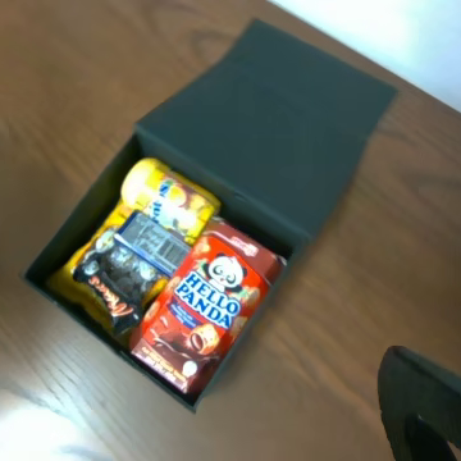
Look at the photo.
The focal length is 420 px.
tool tip to the dark teal matte cardboard box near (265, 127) along axis = 388 mm
axial distance tip to the yellow round snack tub near (160, 194) = 315 mm
the yellow round snack tub near (160, 194) left/right from fingers = 10 mm to the left
left/right shift for the dark teal matte cardboard box = 103 mm to the right
